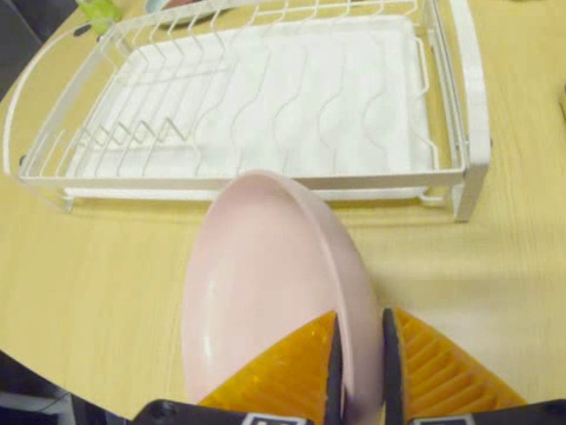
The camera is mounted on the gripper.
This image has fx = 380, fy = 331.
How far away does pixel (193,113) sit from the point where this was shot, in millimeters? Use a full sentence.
The camera sees pixel (193,113) at a depth of 357mm.

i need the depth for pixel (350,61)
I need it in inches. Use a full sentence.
Along the camera's viewing axis, pixel (350,61) is 13.2in out.

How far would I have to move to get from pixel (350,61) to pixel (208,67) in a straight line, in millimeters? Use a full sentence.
Taking depth into account, pixel (350,61) and pixel (208,67) are 159mm apart.

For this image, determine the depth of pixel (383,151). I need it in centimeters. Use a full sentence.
The distance between the lens and pixel (383,151) is 28.1cm.

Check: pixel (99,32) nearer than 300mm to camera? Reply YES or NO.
NO

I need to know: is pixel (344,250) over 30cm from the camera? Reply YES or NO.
NO

